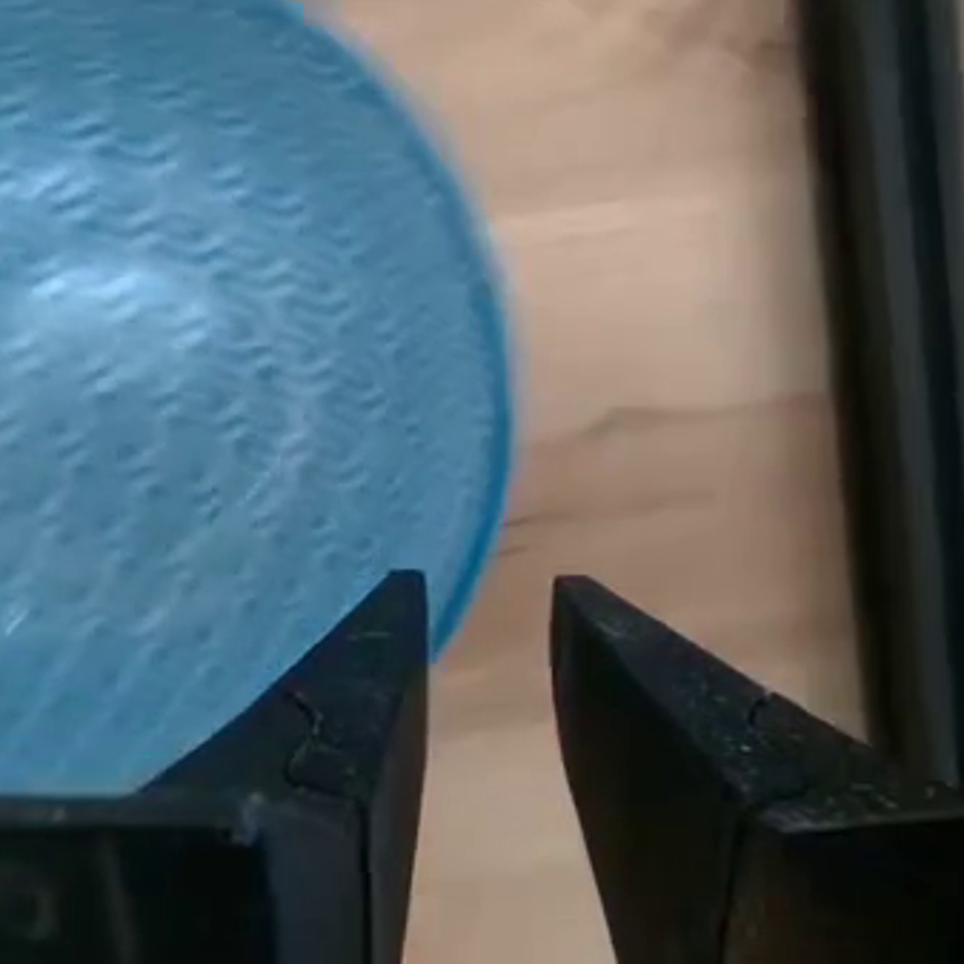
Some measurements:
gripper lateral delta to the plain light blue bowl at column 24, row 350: Left 8 centimetres.
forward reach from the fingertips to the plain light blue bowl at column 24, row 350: 7 centimetres.
